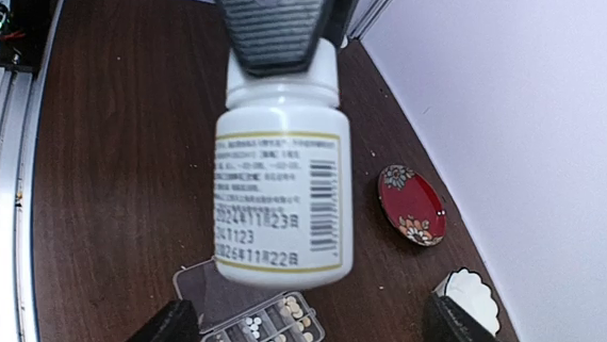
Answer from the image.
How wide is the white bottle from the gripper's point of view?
3.0 centimeters.
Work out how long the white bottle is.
4.5 centimeters.
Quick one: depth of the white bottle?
7.2 centimeters.
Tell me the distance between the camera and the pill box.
33.3 centimeters.
